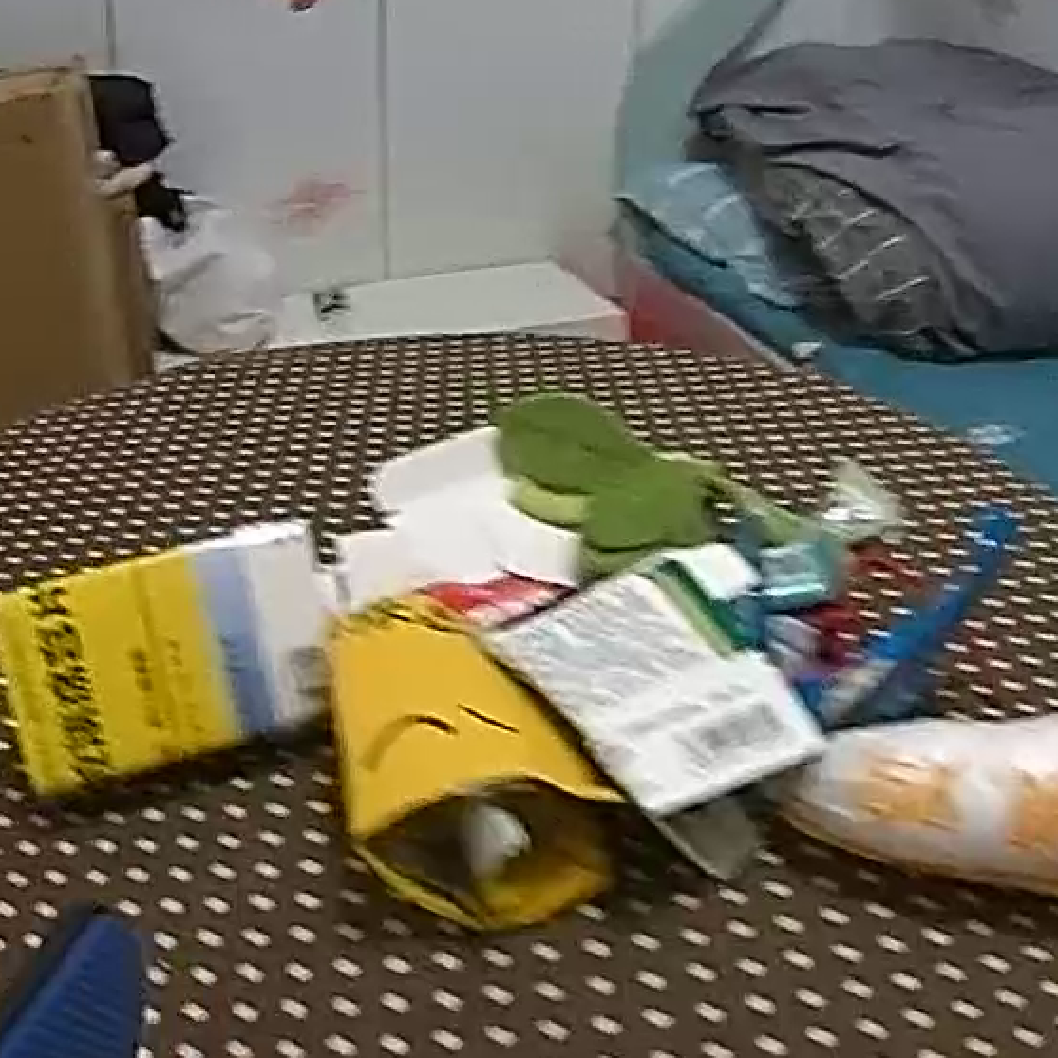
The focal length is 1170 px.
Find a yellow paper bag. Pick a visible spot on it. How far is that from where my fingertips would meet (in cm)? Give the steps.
Where the fingertips would meet: at (618, 881), depth: about 13.1 cm
Yellow paper bag: at (477, 802), depth: about 26.0 cm
Ahead = object depth - fingertip depth = 26.0 - 13.1 = 12.9 cm
Right of the fingertips: about -3.2 cm
Down from the fingertips: about 1.6 cm
Total distance = sqrt(ahead^2 + right^2 + down^2) = sqrt(12.9^2 + (-3.2)^2 + 1.6^2) = 13.4 cm
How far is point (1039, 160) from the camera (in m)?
1.379
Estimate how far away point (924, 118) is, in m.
1.486
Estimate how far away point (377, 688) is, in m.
0.287
